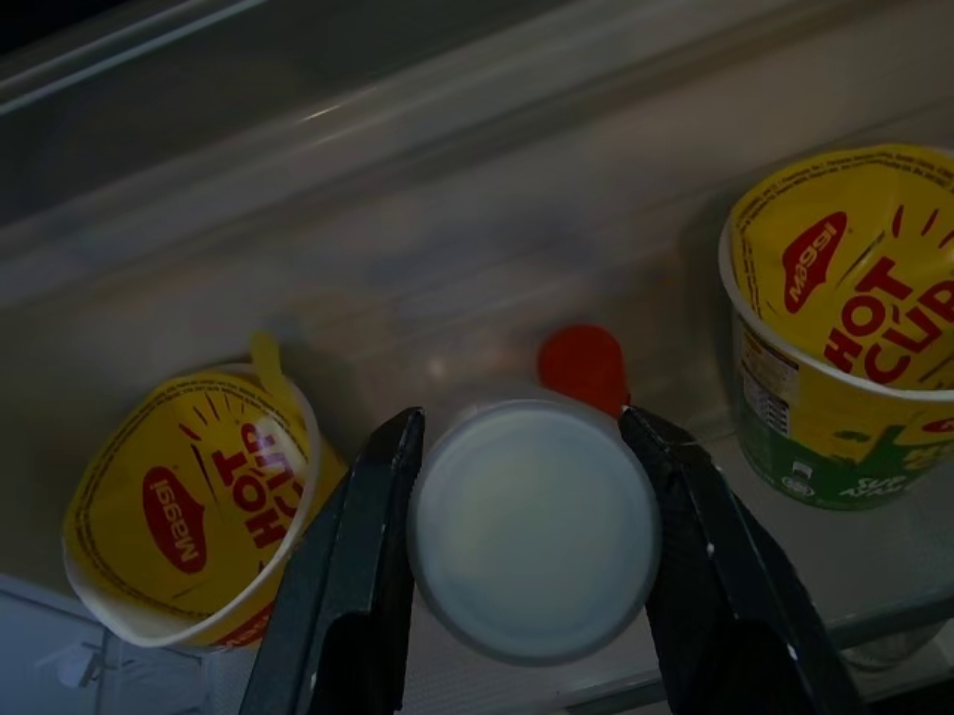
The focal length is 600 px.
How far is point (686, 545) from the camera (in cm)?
7.7
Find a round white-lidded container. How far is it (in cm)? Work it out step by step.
Position in the image: (534, 520)
Edges: (534, 399), (534, 663)
Apparent span = 663 − 399 = 264 px
True span ≈ 3.5 cm
Distance from the camera = focal length × true span / apparent span = 600 × 3.5 / 264 = 8.0 cm
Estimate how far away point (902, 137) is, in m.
0.180
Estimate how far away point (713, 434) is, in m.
0.251
